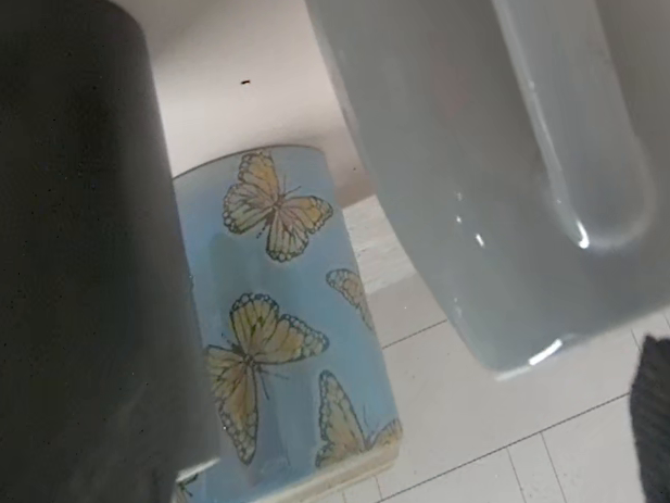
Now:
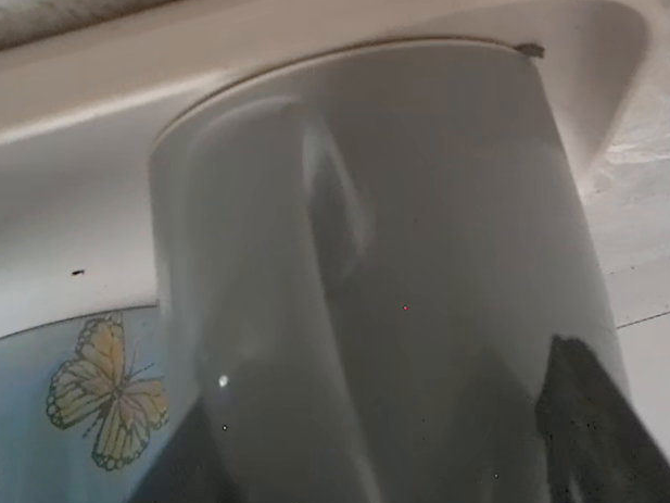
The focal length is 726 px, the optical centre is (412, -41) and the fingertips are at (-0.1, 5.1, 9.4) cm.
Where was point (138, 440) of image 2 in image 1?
[300, 239]
